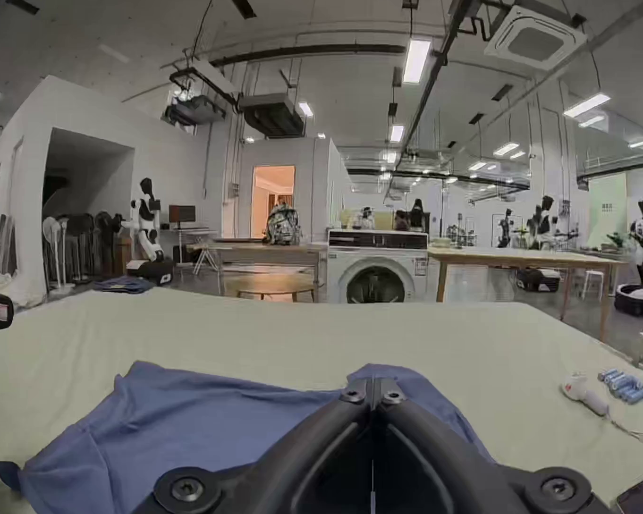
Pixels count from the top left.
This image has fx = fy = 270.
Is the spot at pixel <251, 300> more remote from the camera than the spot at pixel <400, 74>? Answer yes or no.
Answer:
No.
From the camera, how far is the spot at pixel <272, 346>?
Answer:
Approximately 0.66 m.
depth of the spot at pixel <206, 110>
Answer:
Approximately 5.04 m.
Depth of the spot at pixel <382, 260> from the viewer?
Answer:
Approximately 1.49 m.
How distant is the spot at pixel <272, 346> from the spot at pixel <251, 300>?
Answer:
Approximately 0.46 m.
